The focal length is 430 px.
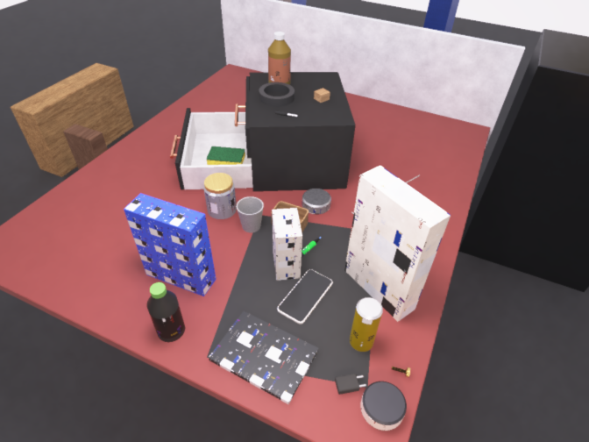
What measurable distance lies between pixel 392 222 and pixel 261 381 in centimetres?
41.5

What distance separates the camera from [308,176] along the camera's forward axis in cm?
128.3

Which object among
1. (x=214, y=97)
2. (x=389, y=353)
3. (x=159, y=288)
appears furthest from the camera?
(x=214, y=97)

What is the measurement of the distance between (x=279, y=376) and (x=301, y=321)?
0.468ft

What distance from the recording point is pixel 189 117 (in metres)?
1.434

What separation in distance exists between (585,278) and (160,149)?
1900mm

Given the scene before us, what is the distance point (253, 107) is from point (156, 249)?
20.02 inches

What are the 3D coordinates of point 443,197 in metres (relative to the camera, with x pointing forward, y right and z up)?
(1.308, 0.458, 0.072)

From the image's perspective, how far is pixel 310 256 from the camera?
112.4cm

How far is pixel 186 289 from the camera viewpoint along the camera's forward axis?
3.404 ft

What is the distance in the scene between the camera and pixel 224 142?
148.0 cm

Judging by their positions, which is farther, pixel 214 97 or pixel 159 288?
pixel 214 97

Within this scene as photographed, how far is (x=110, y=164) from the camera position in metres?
1.391

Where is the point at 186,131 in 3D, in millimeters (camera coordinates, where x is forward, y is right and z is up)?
(1359, -344, 283)

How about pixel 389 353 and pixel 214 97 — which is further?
pixel 214 97

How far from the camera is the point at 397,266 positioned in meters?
0.898

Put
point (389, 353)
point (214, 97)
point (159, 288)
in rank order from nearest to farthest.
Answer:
point (159, 288) < point (389, 353) < point (214, 97)

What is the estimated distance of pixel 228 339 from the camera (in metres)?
0.930

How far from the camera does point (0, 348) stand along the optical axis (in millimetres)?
1712

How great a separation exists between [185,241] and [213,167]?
15.81 inches

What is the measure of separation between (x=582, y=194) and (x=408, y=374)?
128.4 centimetres

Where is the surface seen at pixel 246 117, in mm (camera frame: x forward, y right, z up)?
(1202, -135, 290)

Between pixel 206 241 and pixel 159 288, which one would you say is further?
pixel 206 241
